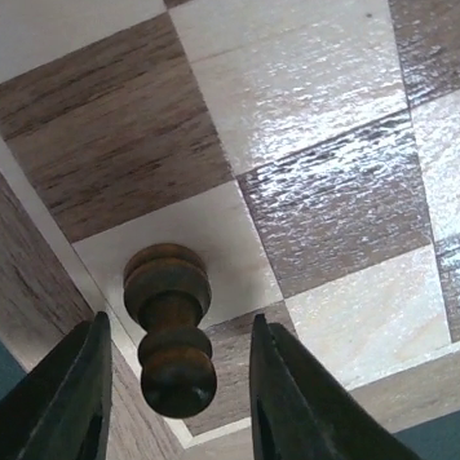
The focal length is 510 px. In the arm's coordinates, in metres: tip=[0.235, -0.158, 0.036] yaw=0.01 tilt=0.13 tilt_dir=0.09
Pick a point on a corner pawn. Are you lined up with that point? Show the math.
Corner pawn: at (172, 331)
Spot straight below the gripper: (179, 332)
Gap right in the picture ≈ -0.004 m
Gap up in the picture ≈ 0.017 m
Picture right, in the arm's axes = (cos(yaw), sin(yaw)) = (cos(0.01), sin(0.01)) = (1.000, 0.010)
Picture up, in the arm's axes = (-sin(yaw), cos(yaw)) = (-0.010, 1.000)
Move = gap right × picture right + gap up × picture up = -0.004 × (1.000, 0.010) + 0.017 × (-0.010, 1.000) = (-0.004, 0.017) m
New position = tip + move = (0.235, -0.158) + (-0.004, 0.017) = (0.231, -0.141) m
Distance to move = √((-0.004)² + 0.017²) = 0.017 m
Lined up (within 0.02 m)? 0.017 < 0.02, so yes
